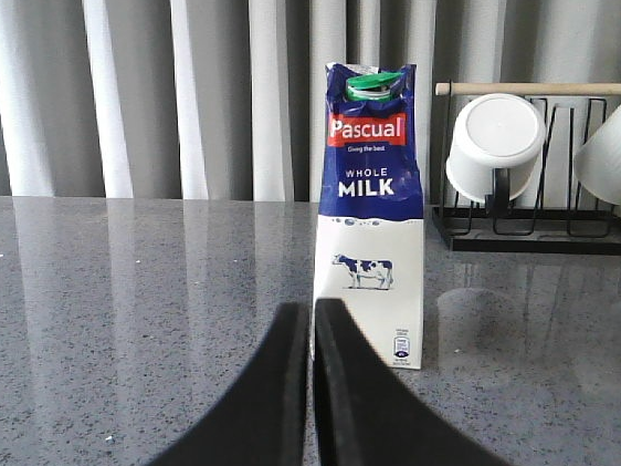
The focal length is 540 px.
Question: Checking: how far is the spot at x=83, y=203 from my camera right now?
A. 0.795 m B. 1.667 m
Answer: A

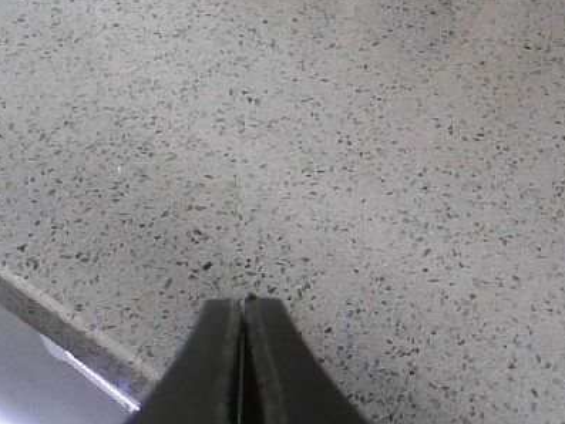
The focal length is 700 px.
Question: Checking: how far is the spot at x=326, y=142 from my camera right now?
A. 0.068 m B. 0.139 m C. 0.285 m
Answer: C

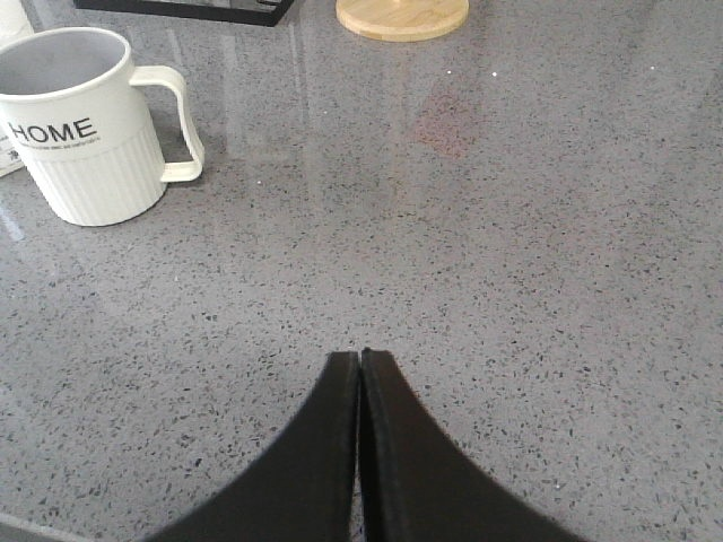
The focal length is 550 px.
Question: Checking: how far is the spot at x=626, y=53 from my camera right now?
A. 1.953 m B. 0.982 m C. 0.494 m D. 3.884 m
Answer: C

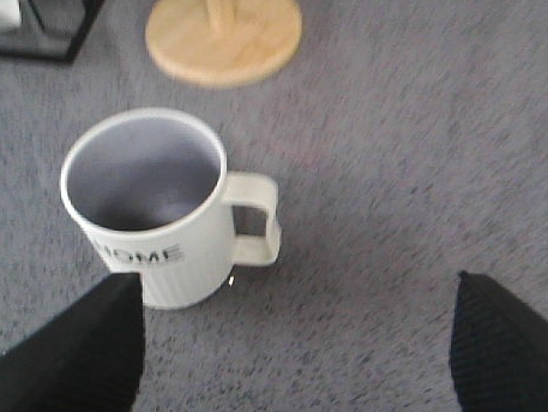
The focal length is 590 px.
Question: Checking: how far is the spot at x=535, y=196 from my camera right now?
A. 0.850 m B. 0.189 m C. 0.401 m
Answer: C

